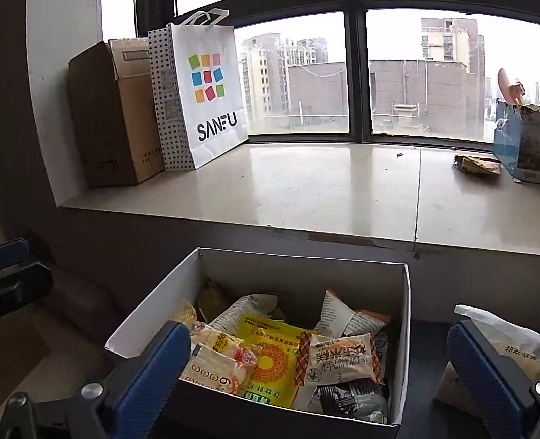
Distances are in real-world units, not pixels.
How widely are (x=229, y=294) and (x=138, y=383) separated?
376 millimetres

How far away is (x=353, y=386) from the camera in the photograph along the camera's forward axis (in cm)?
24.6

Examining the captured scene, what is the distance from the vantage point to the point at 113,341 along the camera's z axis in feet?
0.937

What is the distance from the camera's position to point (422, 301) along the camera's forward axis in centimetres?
38.4

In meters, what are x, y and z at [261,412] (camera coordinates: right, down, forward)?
(-0.011, 0.149, 0.209)

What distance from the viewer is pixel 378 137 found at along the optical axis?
85.6 centimetres

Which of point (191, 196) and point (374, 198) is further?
point (191, 196)

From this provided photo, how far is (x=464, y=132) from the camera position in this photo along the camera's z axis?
2.448 ft

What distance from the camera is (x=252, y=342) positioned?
322mm

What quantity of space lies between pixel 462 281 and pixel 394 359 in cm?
14.0

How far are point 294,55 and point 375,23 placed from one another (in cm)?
27.4

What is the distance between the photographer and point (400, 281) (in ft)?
1.102

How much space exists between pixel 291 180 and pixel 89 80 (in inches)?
24.47

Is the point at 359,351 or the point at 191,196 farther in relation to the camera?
the point at 191,196

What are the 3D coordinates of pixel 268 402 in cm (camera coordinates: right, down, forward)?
(-0.7, 17.7, 26.5)

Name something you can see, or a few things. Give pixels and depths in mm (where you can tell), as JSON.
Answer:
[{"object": "white pouch", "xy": [519, 340]}, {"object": "snack box", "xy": [281, 436], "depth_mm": 222}]

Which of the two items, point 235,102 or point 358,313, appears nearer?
point 358,313

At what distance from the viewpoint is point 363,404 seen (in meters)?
0.226
